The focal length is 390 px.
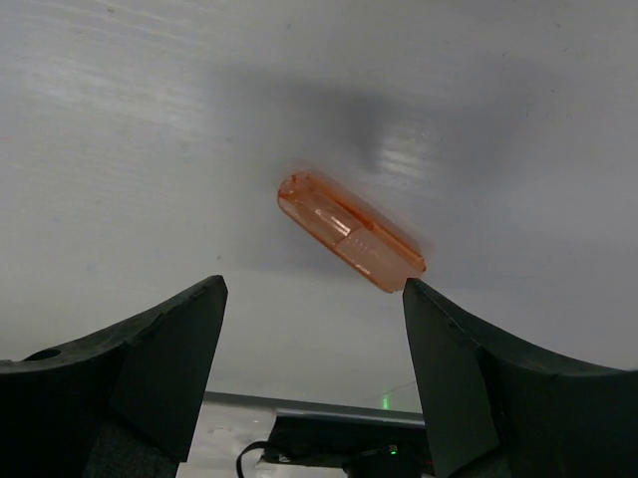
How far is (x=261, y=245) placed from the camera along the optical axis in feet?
0.638

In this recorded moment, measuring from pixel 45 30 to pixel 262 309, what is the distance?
157 millimetres

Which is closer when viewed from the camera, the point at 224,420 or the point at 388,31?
the point at 388,31

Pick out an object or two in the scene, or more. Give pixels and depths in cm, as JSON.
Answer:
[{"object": "worktop", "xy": [150, 119], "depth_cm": 15.1}, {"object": "orange stick", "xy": [349, 234], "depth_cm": 17.8}]

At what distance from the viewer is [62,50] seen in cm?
13.4

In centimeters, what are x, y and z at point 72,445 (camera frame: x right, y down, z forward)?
(-4.3, 3.5, 6.5)

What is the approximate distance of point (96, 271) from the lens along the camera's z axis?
202 millimetres

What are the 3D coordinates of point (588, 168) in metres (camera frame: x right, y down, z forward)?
(0.116, -0.030, 0.173)

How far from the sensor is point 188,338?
113 millimetres

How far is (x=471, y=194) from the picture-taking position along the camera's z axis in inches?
7.06

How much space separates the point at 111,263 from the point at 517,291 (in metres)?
0.222

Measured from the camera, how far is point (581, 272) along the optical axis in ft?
0.707

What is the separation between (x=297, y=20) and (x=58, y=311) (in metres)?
0.205

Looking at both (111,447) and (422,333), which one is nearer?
(111,447)

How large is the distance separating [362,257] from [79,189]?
0.427 ft

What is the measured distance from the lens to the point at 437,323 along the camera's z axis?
0.104 m

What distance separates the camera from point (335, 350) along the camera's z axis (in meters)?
0.255

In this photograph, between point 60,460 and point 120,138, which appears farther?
point 120,138
